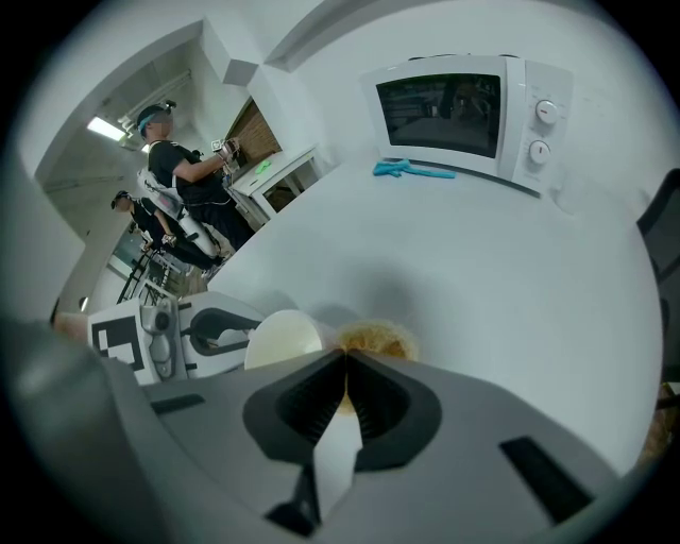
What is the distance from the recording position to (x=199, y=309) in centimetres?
13.5

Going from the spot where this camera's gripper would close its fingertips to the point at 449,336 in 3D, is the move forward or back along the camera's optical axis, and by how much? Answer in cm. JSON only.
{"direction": "forward", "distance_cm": 4.8}

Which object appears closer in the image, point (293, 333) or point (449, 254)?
point (293, 333)

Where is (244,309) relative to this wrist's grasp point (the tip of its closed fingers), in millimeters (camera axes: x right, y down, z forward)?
(-106, -8, 53)

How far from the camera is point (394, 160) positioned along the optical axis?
1.331 ft

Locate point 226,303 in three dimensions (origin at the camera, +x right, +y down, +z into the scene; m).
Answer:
(-0.133, 0.038, 0.154)

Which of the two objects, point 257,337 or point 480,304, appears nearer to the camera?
point 257,337

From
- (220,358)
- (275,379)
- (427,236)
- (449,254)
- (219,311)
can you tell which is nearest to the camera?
(275,379)

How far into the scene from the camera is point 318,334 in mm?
128

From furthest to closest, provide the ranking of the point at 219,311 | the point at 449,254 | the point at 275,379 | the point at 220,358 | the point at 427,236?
the point at 427,236, the point at 449,254, the point at 219,311, the point at 220,358, the point at 275,379

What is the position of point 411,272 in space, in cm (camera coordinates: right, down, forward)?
(9.3, 0.4, 21.5)

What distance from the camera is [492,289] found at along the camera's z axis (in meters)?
0.160

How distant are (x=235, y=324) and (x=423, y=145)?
50.3 cm

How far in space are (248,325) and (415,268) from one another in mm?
225

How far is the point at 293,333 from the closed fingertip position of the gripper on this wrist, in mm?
50

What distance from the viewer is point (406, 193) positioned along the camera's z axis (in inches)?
12.36

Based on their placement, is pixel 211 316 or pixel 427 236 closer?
pixel 211 316

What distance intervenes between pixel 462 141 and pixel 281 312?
1.450 feet

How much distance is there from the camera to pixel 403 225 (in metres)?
0.268

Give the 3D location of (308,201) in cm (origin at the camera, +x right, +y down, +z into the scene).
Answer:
(-10.8, -20.0, 44.0)

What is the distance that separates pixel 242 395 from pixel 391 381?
6.3cm

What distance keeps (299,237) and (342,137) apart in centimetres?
107.8

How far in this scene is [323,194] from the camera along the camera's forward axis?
0.429 m

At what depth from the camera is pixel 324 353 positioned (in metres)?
0.102

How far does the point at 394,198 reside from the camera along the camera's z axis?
31.9cm

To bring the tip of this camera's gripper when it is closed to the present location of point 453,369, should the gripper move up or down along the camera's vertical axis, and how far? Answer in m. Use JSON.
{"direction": "down", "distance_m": 0.053}

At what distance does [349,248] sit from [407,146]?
0.325 m
